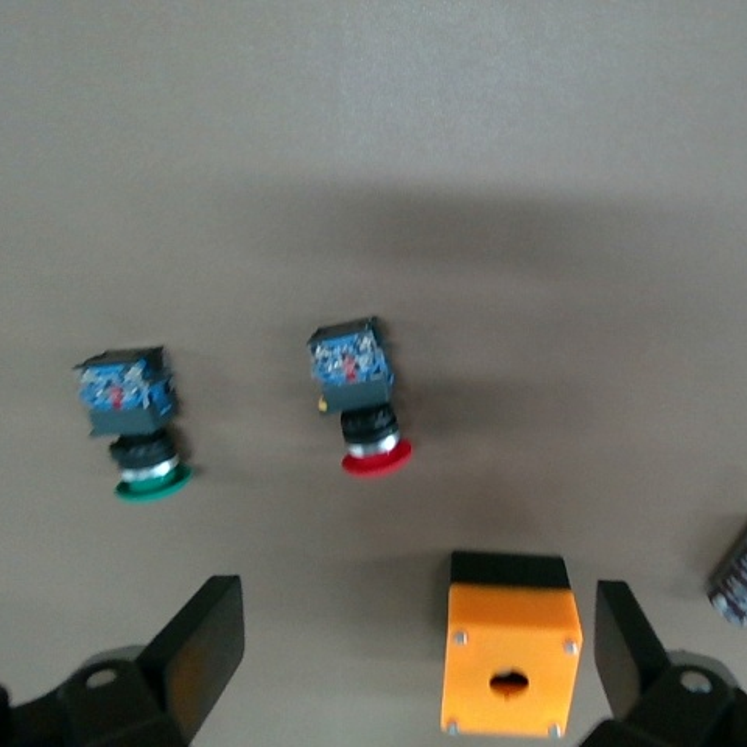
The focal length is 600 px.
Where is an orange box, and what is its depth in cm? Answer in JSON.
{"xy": [514, 629], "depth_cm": 31.5}
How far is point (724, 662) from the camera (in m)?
0.406
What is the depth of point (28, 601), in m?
0.387
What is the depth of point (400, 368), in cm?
32.7
